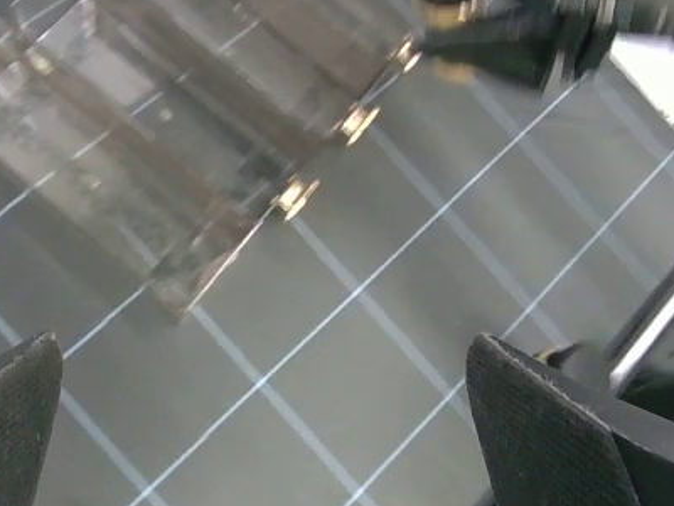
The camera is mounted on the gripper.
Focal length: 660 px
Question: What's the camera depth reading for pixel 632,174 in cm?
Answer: 62.3 centimeters

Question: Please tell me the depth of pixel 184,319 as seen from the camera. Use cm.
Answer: 47.6 centimeters

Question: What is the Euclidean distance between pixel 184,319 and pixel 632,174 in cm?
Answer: 42.3 centimeters

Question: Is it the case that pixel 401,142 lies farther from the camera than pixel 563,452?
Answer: Yes

